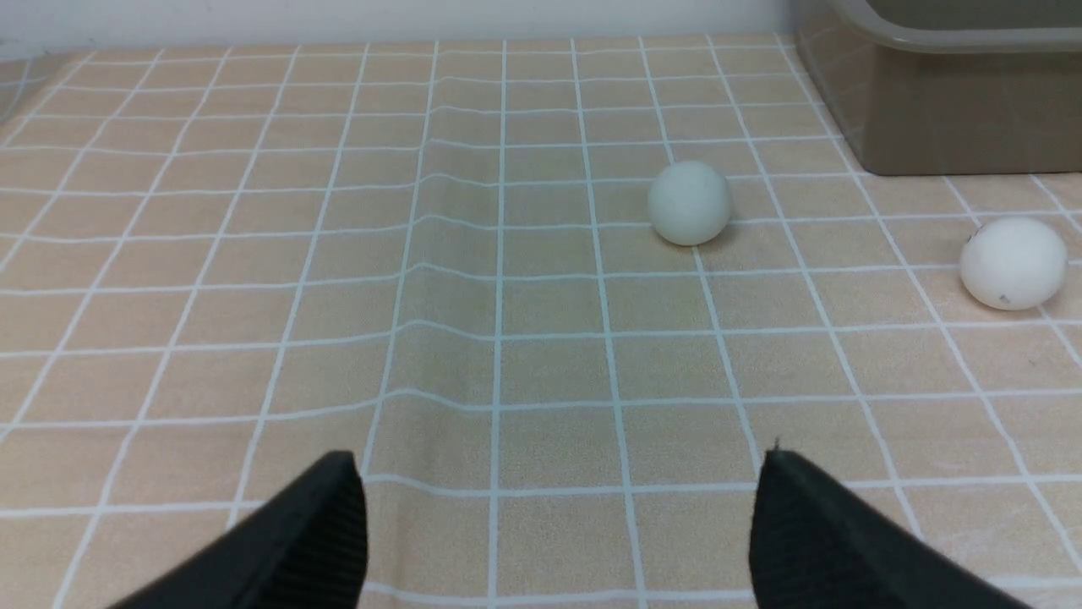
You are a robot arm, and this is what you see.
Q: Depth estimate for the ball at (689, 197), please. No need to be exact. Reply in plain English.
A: The ball at (689, 197) has a depth from the camera of 35 centimeters.
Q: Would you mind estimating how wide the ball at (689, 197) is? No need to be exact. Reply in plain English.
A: The physical width of the ball at (689, 197) comes out to 4 centimeters.
